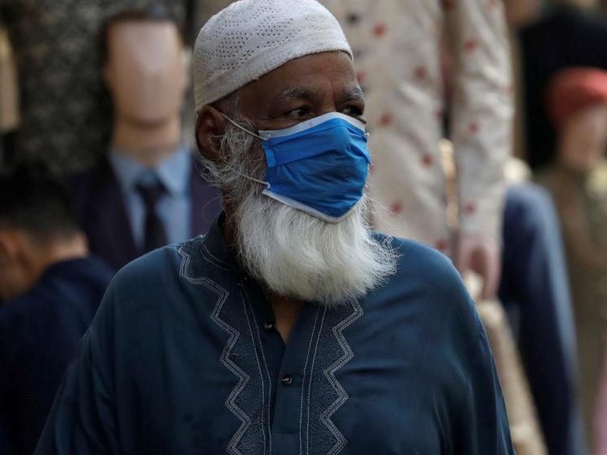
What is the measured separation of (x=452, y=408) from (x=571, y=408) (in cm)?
763

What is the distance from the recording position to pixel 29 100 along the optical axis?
11.3m

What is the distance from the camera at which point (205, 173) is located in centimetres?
732

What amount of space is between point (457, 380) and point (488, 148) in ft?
15.3

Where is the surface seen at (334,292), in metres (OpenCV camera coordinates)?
(0.06, 0.12, 6.60)

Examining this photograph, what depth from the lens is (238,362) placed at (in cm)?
650

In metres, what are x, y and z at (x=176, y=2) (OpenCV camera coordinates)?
(-0.40, -0.71, 11.42)

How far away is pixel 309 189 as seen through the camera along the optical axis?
6.73 metres

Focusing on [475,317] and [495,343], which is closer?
[475,317]

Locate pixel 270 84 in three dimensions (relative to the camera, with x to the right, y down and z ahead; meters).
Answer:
(-0.06, -0.26, 6.70)

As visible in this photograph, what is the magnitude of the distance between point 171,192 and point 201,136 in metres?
4.23

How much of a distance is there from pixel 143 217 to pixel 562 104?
252 inches

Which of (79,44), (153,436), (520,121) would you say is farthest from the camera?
(520,121)

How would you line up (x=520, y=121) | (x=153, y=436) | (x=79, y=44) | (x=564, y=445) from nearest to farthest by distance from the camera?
1. (x=153, y=436)
2. (x=79, y=44)
3. (x=564, y=445)
4. (x=520, y=121)

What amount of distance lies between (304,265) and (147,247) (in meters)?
4.55

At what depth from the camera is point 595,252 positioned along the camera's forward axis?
16.9 metres

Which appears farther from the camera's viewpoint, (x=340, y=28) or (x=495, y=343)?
(x=495, y=343)

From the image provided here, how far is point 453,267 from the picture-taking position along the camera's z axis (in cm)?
683

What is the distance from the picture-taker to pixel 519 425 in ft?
42.9

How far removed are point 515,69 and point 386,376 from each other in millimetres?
12482

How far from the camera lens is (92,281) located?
393 inches

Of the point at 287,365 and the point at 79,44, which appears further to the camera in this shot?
the point at 79,44

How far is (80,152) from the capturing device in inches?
450
